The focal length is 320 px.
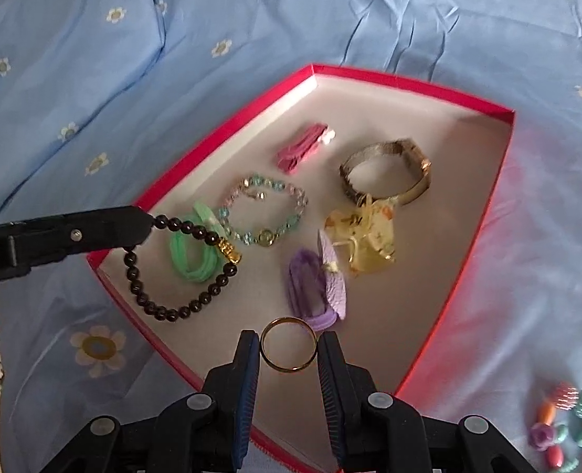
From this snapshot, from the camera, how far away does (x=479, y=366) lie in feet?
0.404

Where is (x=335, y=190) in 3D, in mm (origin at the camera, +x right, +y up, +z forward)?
(30, 32, 221)

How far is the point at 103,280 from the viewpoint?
0.189 m

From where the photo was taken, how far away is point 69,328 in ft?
0.629

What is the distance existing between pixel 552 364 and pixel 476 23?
419 millimetres

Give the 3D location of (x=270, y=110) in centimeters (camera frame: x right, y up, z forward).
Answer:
(-1.9, 12.0, 29.1)

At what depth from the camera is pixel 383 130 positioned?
0.252m

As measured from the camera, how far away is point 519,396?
10.6 centimetres

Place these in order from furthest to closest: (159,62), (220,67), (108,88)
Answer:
(159,62)
(108,88)
(220,67)

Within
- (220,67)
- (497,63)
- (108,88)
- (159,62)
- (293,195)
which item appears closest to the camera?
(293,195)

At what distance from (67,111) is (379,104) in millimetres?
606

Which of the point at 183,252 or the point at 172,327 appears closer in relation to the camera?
the point at 172,327

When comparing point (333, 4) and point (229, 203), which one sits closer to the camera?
point (229, 203)

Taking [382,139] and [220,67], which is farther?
[220,67]

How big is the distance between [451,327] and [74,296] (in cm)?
26.6

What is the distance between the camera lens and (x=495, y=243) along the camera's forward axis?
16.6 centimetres

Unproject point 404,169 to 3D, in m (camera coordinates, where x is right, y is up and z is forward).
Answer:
(0.081, 0.048, 0.218)

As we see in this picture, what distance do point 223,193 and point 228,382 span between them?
0.180 metres

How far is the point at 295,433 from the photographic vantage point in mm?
129

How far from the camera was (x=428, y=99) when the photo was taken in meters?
0.253

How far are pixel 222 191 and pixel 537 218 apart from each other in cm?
23.1

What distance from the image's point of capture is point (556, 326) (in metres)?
0.121

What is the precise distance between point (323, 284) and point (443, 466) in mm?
108
